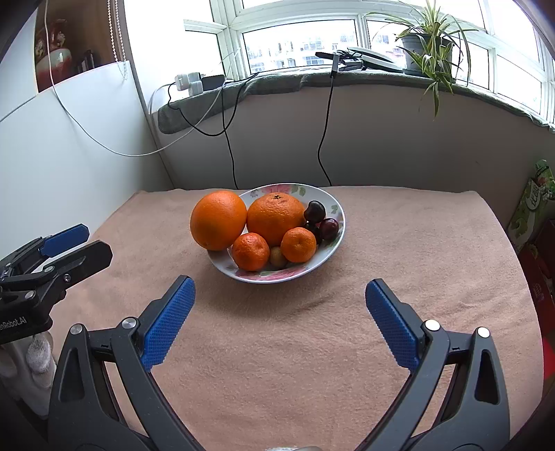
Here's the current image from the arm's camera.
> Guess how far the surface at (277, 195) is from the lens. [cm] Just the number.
25.7
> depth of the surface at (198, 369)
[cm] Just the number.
16.0
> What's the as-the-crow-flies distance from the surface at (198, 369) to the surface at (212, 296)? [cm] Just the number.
9.1
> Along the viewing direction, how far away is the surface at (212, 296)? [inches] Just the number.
9.2
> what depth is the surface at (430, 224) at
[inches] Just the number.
10.0
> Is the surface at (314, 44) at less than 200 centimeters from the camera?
Yes.
